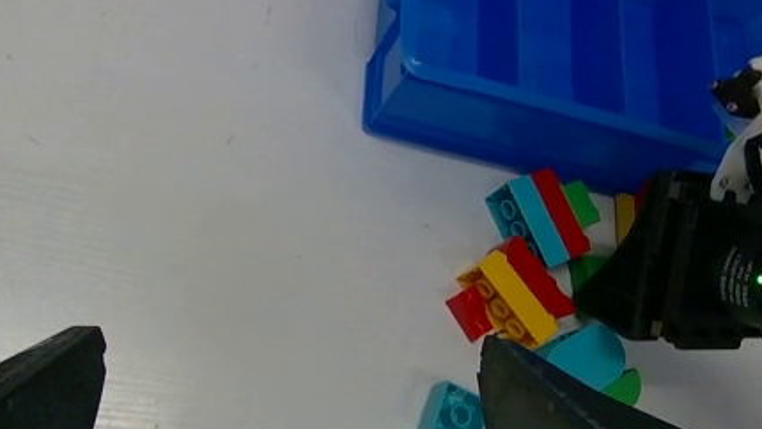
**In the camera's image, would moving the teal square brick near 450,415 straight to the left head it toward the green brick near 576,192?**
no

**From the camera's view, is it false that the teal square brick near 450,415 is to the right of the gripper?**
no

